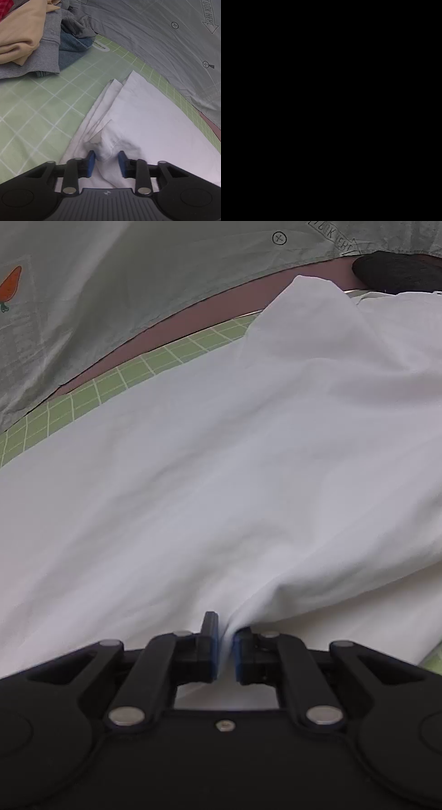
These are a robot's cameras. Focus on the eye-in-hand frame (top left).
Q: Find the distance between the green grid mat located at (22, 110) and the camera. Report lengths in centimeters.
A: I'd say 16.5 cm.
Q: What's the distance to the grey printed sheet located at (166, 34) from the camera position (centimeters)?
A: It's about 38.7 cm away.
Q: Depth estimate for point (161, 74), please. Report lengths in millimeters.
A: Approximately 467 mm.
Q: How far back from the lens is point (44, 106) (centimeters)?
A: It's about 18.8 cm away.
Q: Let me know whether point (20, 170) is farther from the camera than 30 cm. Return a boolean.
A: False
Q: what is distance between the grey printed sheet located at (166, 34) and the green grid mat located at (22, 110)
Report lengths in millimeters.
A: That's roughly 509 mm.
